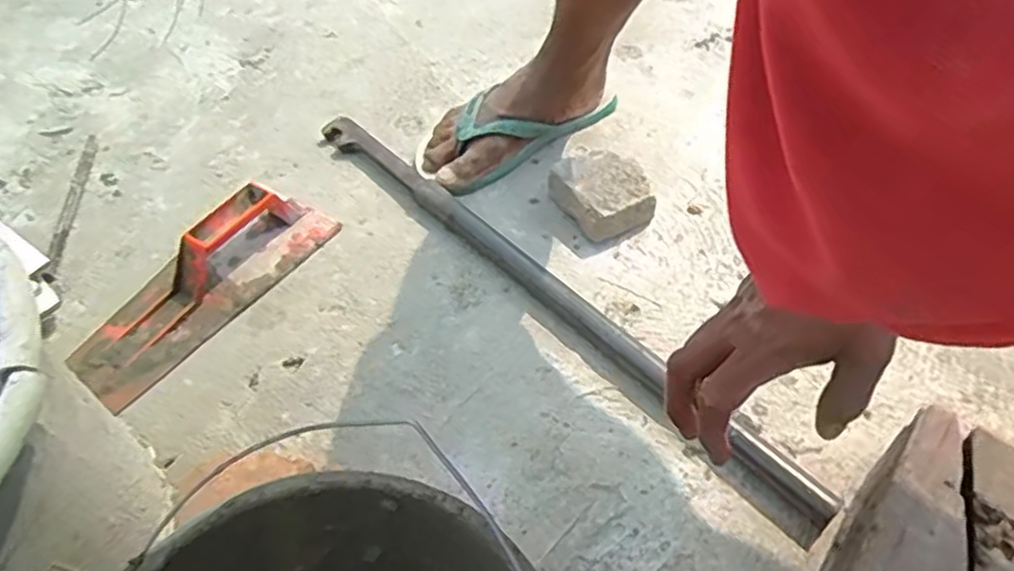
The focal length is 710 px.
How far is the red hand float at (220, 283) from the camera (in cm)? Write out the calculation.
Edges: (80, 380), (297, 201)
Physical size ≈ 21.9 cm
Apparent size = √((297 - 80)² + (380 - 201)²) = 281 px
Distance = focal length · physical size / apparent size = 710 · 21.9 / 281 = 55.3 cm
